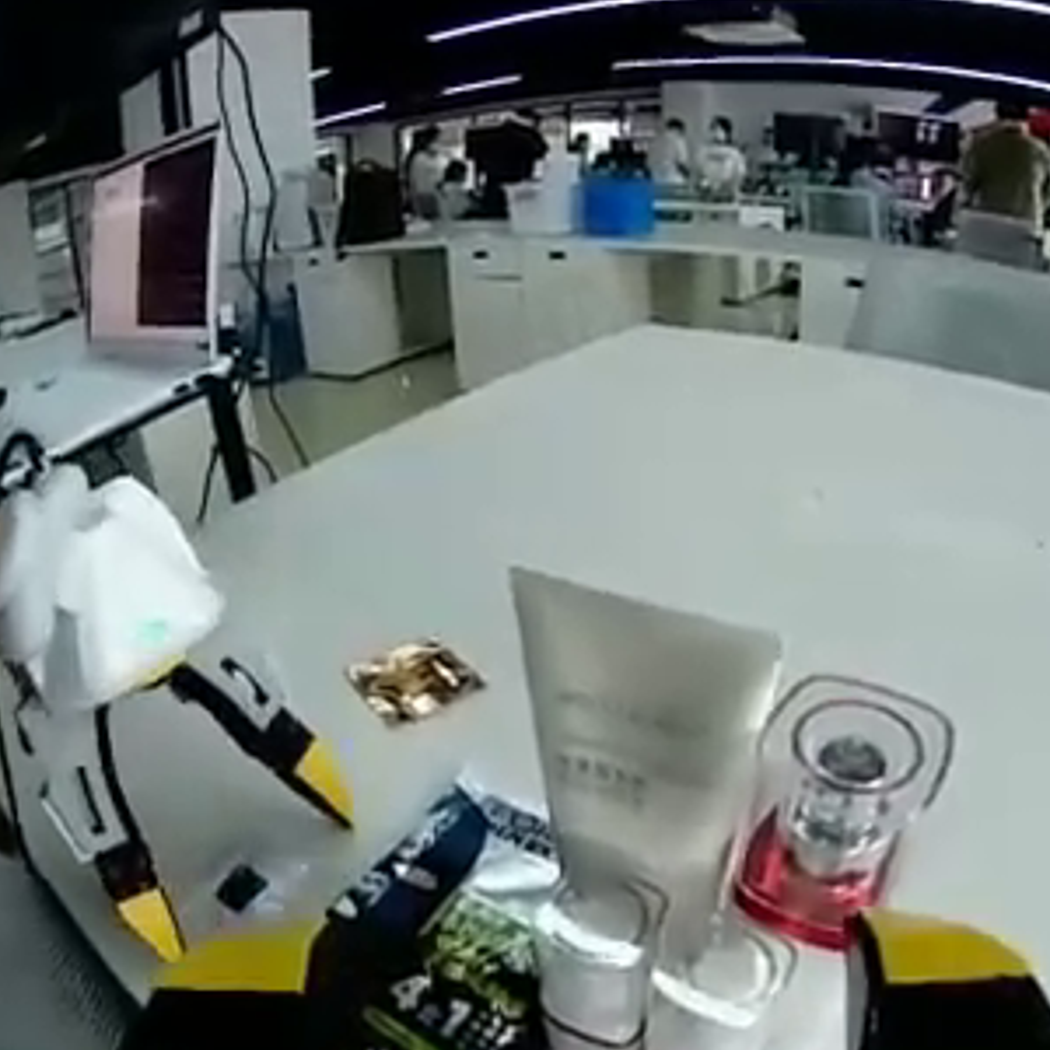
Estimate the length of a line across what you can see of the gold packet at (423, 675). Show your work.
Physical size ≈ 6.5 cm
Endpoints: (364, 705), (461, 656)
Apparent size = sqrt((461 - 364)^2 + (705 - 656)^2) = 109 px
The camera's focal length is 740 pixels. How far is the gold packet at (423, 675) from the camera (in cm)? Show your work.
Distance from the camera = focal length * physical size / apparent size = 740 * 6.5 / 109 = 44.1 cm
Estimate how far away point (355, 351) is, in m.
3.434
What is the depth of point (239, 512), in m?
0.636
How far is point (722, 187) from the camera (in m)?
4.356
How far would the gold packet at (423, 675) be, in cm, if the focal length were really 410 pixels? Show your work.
Distance from the camera = focal length * physical size / apparent size = 410 * 6.5 / 109 = 24.4 cm
